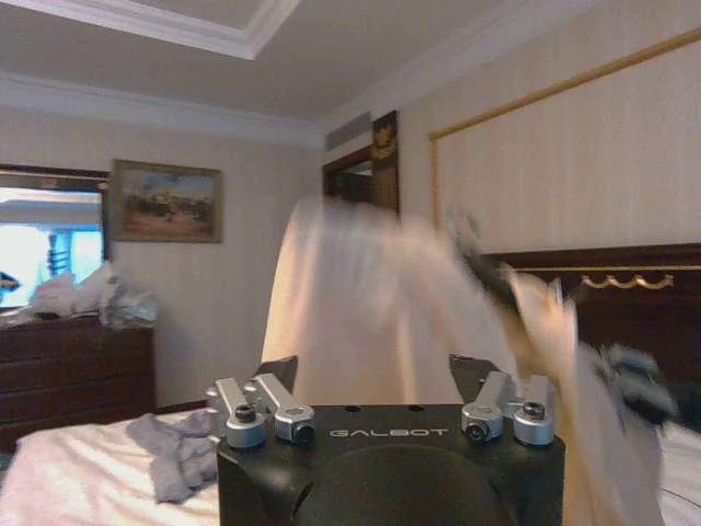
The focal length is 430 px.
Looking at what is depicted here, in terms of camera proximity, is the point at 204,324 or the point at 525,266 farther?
the point at 204,324

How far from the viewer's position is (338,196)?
4.09m

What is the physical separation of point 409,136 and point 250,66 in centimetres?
117.2

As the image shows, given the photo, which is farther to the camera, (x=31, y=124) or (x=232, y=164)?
(x=232, y=164)

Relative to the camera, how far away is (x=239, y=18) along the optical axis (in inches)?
99.23

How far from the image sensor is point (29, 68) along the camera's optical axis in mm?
2754

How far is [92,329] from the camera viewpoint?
2.69m

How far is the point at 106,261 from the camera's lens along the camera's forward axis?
2913 millimetres

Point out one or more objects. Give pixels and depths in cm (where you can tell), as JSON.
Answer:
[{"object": "clothes", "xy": [372, 296]}, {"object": "bed", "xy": [67, 482], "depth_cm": 109.9}]

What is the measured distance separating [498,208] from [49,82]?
10.187 feet

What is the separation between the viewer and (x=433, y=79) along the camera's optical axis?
280.4cm

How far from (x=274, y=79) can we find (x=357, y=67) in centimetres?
61.7

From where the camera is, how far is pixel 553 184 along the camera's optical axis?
6.897 ft

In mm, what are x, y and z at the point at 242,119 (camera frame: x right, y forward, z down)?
(-955, 3737, -1292)

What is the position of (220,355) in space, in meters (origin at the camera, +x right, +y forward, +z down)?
(-1.103, 3.605, 0.727)

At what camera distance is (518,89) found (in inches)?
88.99

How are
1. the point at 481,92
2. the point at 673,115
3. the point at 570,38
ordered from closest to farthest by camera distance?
the point at 673,115 < the point at 570,38 < the point at 481,92

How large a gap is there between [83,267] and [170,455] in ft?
8.10
